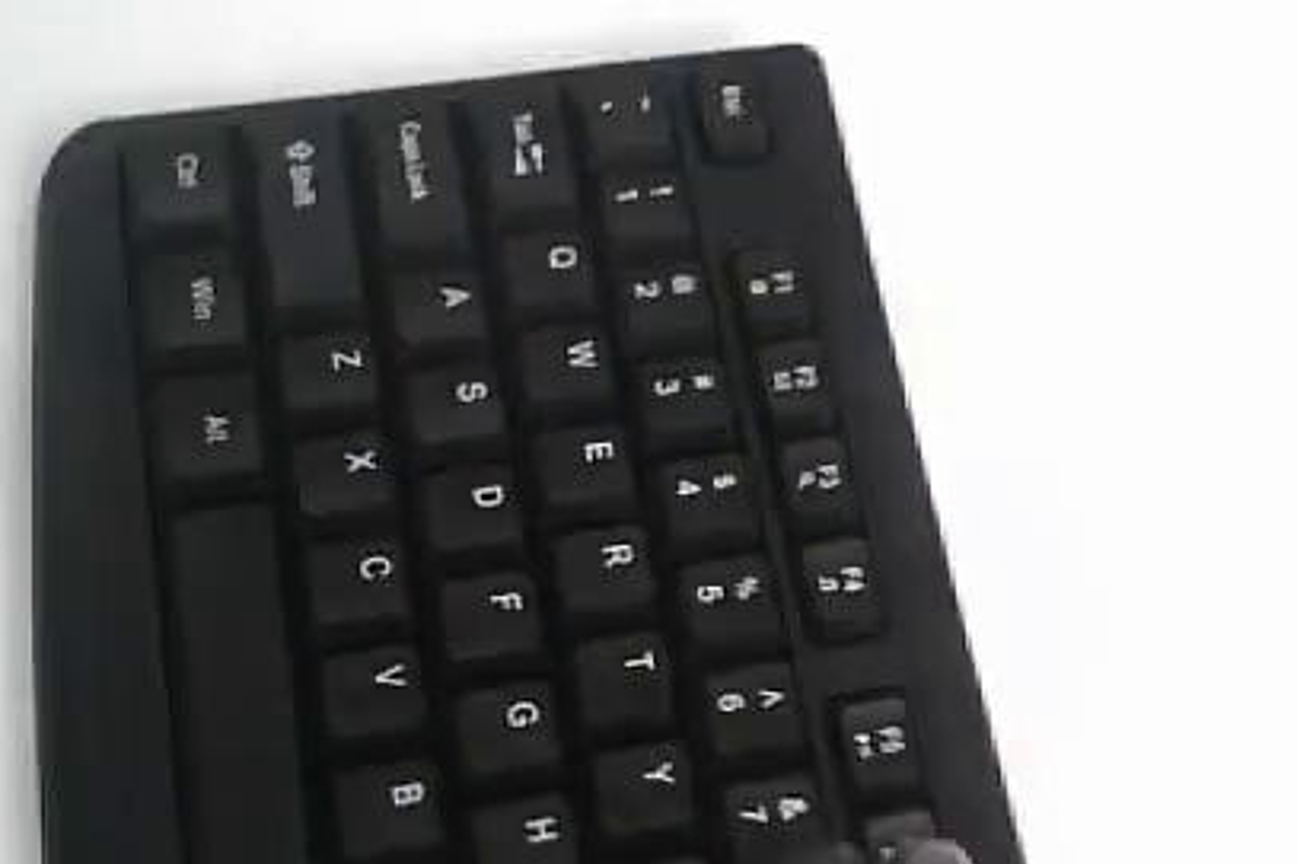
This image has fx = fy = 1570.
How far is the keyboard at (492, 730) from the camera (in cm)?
24.0
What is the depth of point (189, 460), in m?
0.250
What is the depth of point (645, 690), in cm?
24.6
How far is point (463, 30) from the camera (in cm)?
30.1
